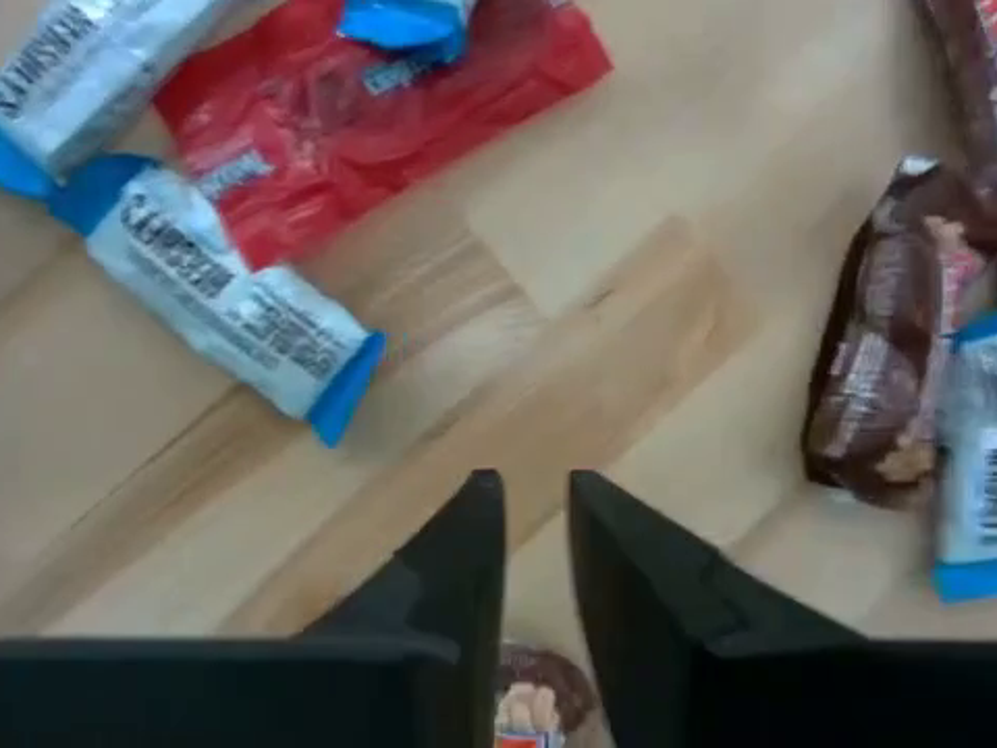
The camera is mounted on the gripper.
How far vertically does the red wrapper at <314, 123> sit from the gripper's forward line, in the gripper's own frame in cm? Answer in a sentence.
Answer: I'd say 5.9 cm up.
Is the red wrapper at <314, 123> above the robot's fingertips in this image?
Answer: Yes.
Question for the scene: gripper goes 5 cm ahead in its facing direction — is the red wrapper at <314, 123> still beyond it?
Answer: yes
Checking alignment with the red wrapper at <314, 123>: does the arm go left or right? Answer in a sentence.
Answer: That's left.
